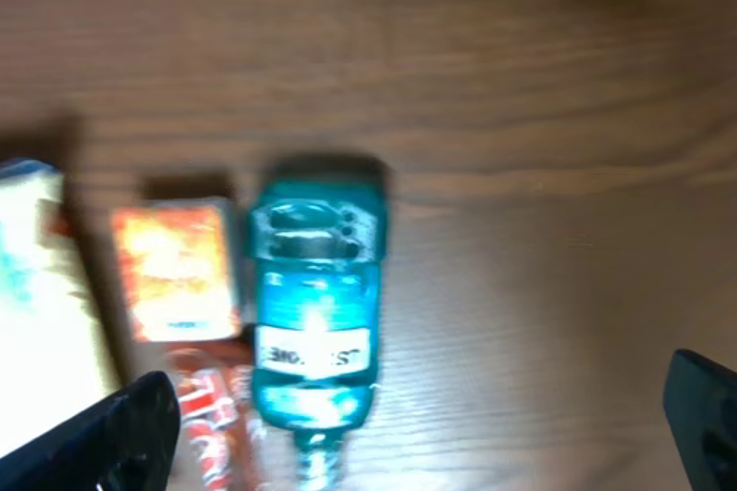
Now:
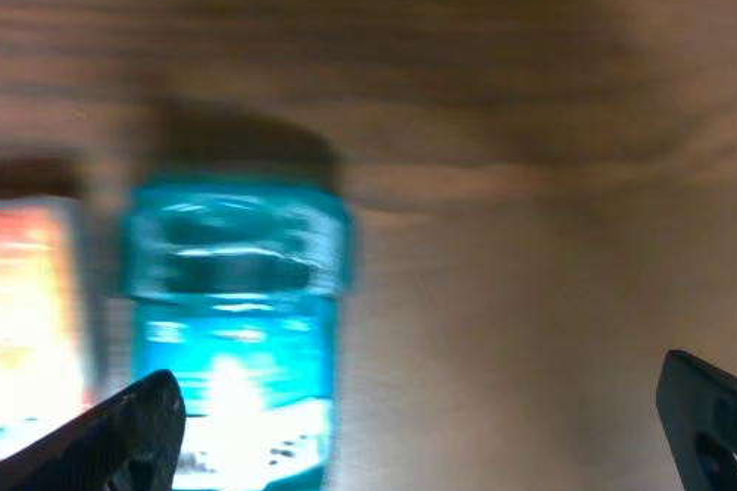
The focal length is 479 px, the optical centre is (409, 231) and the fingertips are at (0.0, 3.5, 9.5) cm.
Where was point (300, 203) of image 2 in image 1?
[352, 205]
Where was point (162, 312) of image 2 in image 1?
[273, 267]
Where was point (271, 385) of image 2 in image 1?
[333, 316]
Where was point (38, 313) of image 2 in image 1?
[210, 264]
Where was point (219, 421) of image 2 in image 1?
[304, 333]
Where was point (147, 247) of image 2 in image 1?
[264, 229]
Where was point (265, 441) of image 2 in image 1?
[330, 350]
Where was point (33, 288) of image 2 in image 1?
[207, 250]
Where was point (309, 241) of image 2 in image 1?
[356, 229]
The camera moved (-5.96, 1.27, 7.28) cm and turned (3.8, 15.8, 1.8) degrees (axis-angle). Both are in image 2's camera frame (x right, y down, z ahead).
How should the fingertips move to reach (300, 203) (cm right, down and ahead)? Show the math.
In image 1: (352, 205)
Lens distortion: small
Without the rotation = (352, 205) rotated by (-3.8, -15.8, -1.8) degrees = (210, 240)
Disparity in x = 210 - 300 = -90 px
Pixels from centre = 210 - 409 = -199 px
Depth = (focal length * move right - pixels from centre * move ahead) / disparity = (479 * (-5.96) - (-199) * 7.28) / (-90) = (-2854.84 - (-1448.72)) / (-90) = -1406.12 / (-90) = 15.6 cm
Right of the camera = (x - centre x) * depth / focal length = (300 - 409) * 15.6 / 479 = -3.5 cm
Down from the camera = (y - centre y) * depth / focal length = (203 - 231) * 15.6 / 479 = -0.9 cm
From the fingertips = (right, down, depth) - fingertips = (-3.5, -0.9, 15.6) - (0.0, 3.5, 9.5) = (-3.5, -4.4, 6.1) cm
Would closing now pinch that exact spot? no
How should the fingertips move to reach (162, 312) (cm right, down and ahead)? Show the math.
In image 1: (273, 267)
Lens distortion: small
Without the rotation = (273, 267) rotated by (-3.8, -15.8, -1.8) degrees = (114, 313)
Disparity in x = 114 - 162 = -48 px
Pixels from centre = 114 - 409 = -295 px
Depth = (focal length * move right - pixels from centre * move ahead) / disparity = (479 * (-5.96) - (-295) * 7.28) / (-48) = (-2854.84 - (-2147.6)) / (-48) = -707.24 / (-48) = 14.7 cm
Right of the camera = (x - centre x) * depth / focal length = (162 - 409) * 14.7 / 479 = -7.6 cm
Down from the camera = (y - centre y) * depth / focal length = (312 - 231) * 14.7 / 479 = 2.5 cm
From the fingertips = (right, down, depth) - fingertips = (-7.6, 2.5, 14.7) - (0.0, 3.5, 9.5) = (-7.6, -1.0, 5.2) cm
Would closing now pinch that exact spot? no
